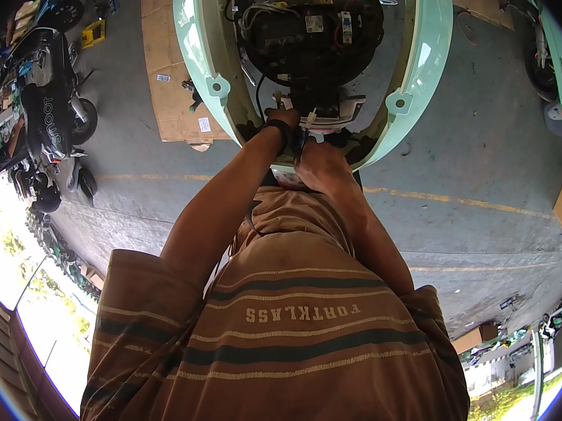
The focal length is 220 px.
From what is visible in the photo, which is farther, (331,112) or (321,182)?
(331,112)

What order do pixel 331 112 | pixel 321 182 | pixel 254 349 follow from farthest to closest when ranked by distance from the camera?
1. pixel 331 112
2. pixel 321 182
3. pixel 254 349

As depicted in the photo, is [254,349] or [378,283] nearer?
[254,349]

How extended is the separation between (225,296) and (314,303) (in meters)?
0.099

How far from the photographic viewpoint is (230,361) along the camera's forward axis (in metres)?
0.142

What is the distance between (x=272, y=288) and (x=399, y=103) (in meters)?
0.304

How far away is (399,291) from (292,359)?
0.213 metres

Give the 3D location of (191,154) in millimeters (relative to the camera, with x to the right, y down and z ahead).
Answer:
(-692, -435, 1534)

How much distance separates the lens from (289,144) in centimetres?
36.9

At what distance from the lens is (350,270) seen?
0.867 ft

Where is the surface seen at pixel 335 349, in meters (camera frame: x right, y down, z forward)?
(0.047, 0.121, 0.156)

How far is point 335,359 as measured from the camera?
0.147m

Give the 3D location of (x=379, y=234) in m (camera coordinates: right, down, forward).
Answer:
(0.149, 0.036, 0.302)

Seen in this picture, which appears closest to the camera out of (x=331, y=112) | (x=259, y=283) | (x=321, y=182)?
(x=259, y=283)

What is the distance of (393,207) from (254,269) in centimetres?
141.8

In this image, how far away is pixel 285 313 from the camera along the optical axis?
7.74 inches

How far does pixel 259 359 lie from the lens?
14.8 centimetres

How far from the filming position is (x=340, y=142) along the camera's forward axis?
3.423 feet

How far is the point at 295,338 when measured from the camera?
170mm

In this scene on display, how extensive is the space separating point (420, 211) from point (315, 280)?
4.889 feet

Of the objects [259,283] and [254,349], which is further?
[259,283]

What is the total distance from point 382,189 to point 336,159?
3.899 feet

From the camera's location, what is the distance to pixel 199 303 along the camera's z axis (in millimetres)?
213
